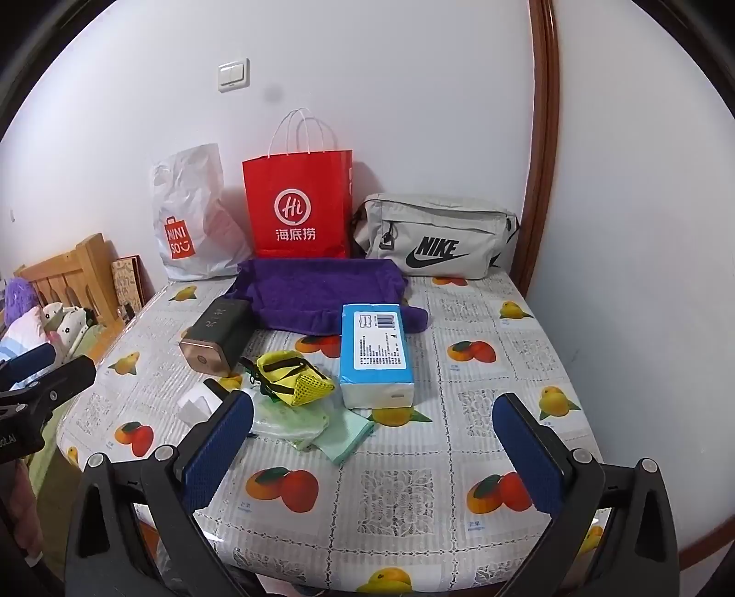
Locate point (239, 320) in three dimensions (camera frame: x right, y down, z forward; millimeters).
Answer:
(-209, 13, 406)

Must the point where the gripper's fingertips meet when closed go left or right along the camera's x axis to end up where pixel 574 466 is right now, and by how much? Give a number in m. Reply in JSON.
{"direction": "right", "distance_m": 0.056}

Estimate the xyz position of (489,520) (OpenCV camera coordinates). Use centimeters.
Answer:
(12.3, 22.1, 22.1)

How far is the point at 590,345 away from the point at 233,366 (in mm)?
686

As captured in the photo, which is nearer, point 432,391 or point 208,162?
point 432,391

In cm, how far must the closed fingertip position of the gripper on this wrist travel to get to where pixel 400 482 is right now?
20.1

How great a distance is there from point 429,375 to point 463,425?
9.4 centimetres

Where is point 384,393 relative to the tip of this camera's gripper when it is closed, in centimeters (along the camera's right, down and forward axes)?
(1.1, 6.1, 20.1)

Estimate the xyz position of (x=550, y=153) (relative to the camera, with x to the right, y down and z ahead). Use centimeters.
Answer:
(45.2, -40.8, 53.7)

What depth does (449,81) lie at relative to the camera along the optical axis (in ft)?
1.633

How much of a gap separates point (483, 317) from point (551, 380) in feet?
0.607

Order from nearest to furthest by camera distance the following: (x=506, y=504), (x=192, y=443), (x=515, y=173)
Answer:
(x=192, y=443) < (x=506, y=504) < (x=515, y=173)

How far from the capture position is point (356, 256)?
0.691 metres

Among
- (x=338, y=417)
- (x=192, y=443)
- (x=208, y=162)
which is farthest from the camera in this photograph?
(x=208, y=162)

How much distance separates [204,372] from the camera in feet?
1.250

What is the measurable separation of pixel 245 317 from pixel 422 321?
296 millimetres

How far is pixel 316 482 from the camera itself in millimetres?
263

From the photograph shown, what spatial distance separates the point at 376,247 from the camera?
620 mm

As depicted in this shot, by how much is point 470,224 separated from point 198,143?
2.448 ft

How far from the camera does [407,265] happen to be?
0.619 metres

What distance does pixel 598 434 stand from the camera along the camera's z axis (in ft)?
1.319

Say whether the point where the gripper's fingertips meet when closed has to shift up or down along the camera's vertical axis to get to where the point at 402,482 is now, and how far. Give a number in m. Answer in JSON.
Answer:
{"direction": "down", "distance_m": 0.147}

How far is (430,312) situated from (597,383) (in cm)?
39.8

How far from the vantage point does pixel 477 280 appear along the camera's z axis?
25.26 inches

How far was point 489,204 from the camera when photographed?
59.0 centimetres

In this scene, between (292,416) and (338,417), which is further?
(338,417)

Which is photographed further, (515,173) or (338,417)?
(515,173)
